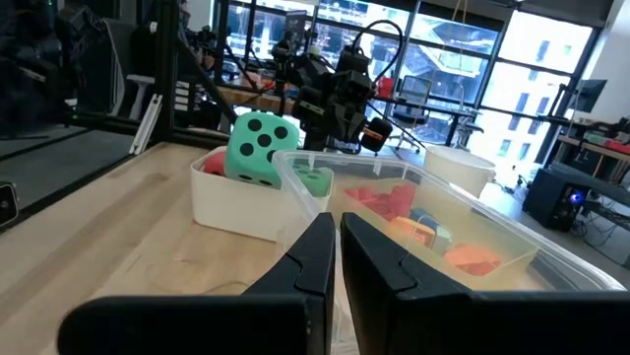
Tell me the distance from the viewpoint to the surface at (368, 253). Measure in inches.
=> About 3.0 inches from the camera.
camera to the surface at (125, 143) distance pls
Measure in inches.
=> Roughly 28.6 inches from the viewpoint.
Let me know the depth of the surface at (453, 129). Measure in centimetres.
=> That's 447.5 centimetres.
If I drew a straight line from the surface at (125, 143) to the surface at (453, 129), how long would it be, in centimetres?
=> I'd say 447.4 centimetres.
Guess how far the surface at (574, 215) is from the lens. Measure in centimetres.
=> About 306.0 centimetres from the camera.
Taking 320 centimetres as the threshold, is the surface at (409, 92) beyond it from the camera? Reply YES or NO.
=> YES
